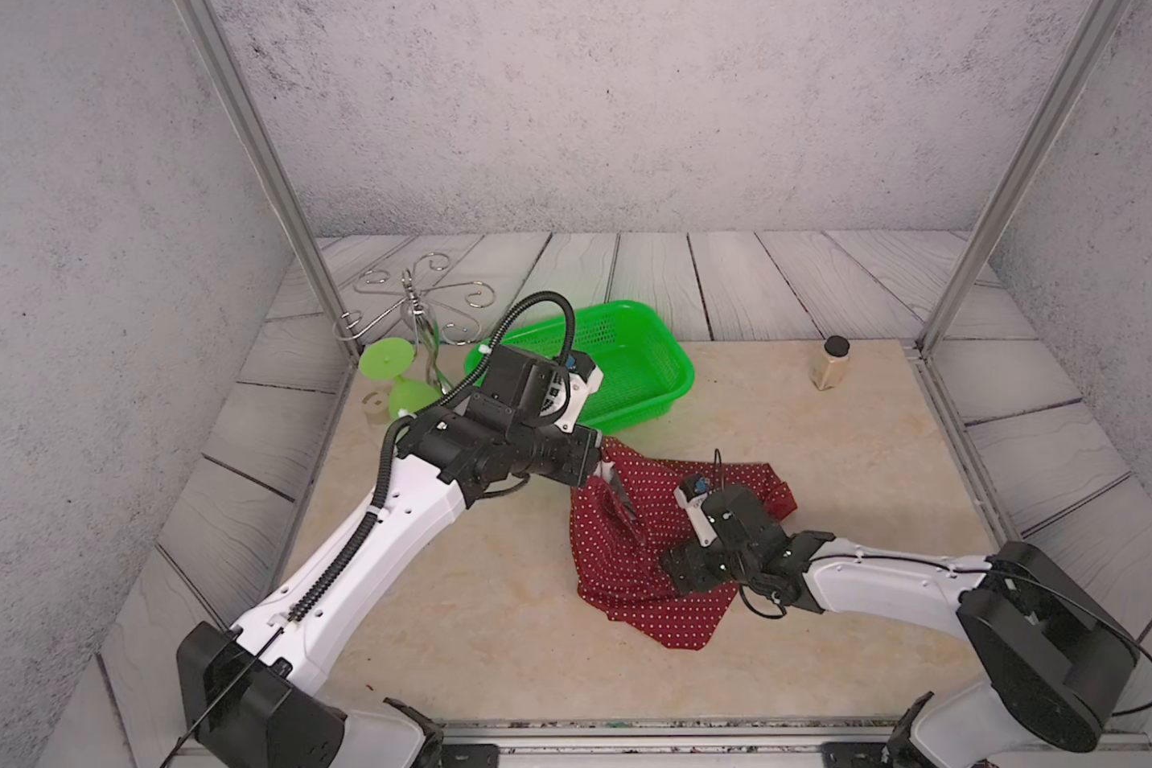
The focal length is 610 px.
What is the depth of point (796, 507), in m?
0.98
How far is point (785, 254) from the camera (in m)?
1.12
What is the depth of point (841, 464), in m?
1.05
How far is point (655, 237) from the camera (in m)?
1.09
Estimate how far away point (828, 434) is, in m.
1.09
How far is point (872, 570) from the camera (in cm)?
57.4
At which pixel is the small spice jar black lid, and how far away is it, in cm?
(827, 375), 112.4 cm
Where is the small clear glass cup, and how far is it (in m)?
(376, 410), 0.999 m
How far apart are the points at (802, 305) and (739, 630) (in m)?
0.65
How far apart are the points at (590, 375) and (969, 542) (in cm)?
70.1
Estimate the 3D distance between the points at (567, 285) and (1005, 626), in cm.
89.6
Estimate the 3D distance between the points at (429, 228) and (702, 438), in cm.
61.2
